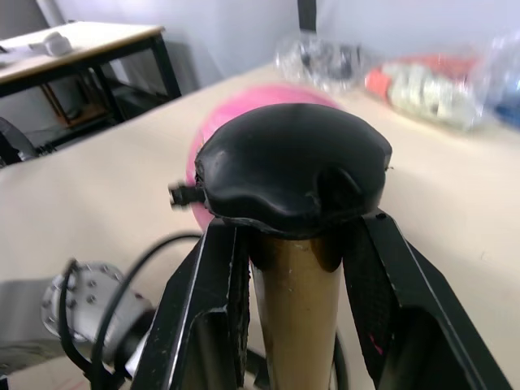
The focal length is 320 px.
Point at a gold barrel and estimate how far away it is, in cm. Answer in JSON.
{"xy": [296, 316], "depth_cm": 9.6}
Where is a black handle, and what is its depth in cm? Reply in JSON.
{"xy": [292, 170], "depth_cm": 6.4}
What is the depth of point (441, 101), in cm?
45.9
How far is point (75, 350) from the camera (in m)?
0.205
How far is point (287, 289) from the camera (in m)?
0.089
